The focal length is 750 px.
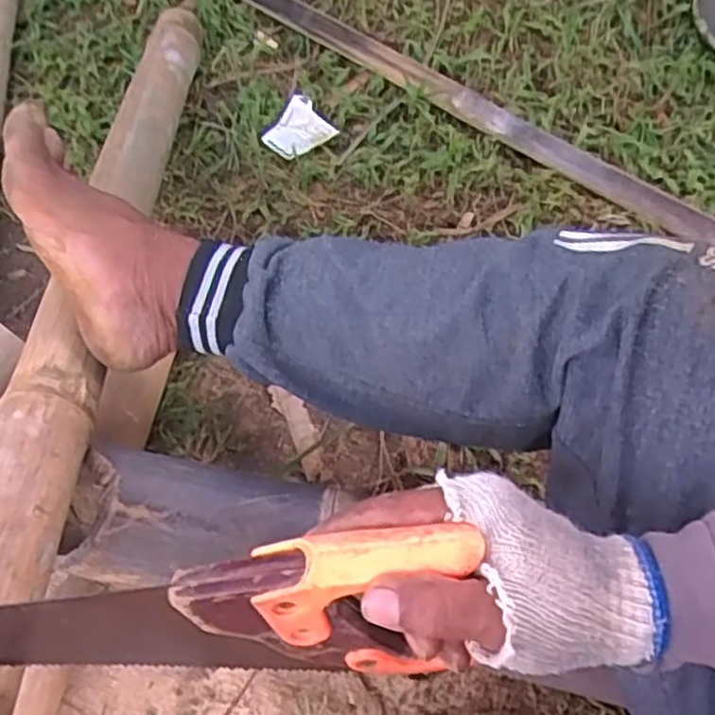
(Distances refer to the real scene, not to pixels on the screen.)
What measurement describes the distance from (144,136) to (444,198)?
1.045 feet

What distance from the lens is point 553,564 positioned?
326mm

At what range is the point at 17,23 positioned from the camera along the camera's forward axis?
1.004 meters

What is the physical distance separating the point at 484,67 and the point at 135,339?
23.13 inches

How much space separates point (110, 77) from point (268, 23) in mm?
212

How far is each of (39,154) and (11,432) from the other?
0.210 meters

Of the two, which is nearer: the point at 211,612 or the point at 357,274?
the point at 211,612

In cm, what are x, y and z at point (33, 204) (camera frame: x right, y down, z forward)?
(-23.5, -11.1, 54.7)

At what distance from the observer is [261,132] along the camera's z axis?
871mm

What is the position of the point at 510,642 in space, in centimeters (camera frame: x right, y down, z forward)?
(6.3, 11.7, 30.9)

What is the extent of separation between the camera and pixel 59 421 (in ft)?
1.670

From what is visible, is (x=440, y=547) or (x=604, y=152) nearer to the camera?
(x=440, y=547)

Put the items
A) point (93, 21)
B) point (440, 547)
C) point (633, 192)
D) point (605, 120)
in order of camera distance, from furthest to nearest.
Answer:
point (93, 21)
point (605, 120)
point (633, 192)
point (440, 547)

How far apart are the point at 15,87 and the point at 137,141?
13.49 inches

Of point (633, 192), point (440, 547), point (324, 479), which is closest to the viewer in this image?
point (440, 547)

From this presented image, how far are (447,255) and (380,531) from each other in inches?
9.09

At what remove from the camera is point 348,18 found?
947mm

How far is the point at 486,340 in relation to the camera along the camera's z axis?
1.561ft

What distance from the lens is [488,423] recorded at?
0.491 m

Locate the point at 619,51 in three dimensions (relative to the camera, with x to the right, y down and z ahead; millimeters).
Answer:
(322, -377, 927)

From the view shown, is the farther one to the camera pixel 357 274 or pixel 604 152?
pixel 604 152

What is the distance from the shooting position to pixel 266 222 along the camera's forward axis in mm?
821

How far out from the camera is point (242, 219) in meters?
0.831
